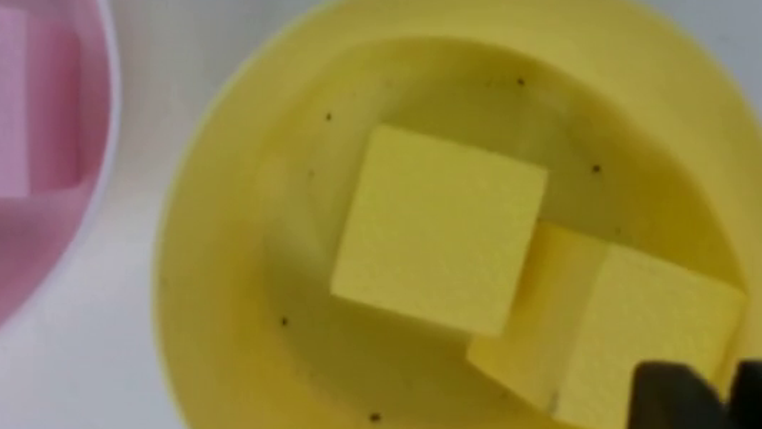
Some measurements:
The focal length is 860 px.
Q1. What gripper opening do I need for the outer yellow cube at (443,212)?
A1. 4.0 cm

Q2. What's the range from the camera to the yellow bowl?
A2. 21.5 cm

